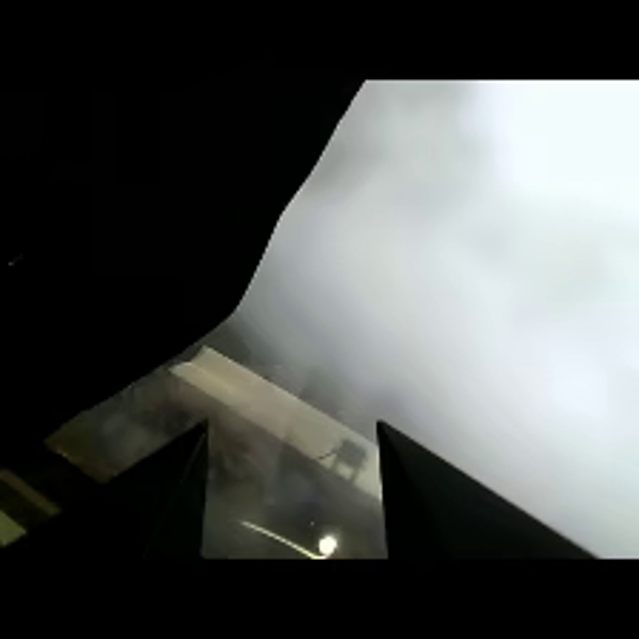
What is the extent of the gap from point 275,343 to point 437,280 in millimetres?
104

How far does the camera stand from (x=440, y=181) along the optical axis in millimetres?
346

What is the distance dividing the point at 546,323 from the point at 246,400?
178 mm

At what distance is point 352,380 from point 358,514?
8.0 centimetres

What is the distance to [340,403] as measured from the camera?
1.259ft

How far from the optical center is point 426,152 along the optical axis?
0.35m

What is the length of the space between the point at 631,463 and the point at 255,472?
0.686ft

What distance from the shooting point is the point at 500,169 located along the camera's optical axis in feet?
1.09

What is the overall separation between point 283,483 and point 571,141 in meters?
0.25

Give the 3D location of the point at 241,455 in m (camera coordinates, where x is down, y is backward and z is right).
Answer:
(0.063, -0.414, -0.023)

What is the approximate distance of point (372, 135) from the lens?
0.36m

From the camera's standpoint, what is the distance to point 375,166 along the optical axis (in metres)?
0.36

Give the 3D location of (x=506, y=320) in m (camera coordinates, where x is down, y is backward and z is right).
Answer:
(-0.018, -0.340, 0.119)

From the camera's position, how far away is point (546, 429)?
338mm

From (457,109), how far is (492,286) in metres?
0.09

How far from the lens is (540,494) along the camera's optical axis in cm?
34.4

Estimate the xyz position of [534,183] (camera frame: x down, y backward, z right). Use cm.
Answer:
(-8.5, -32.7, 12.8)

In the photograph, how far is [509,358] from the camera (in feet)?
1.12
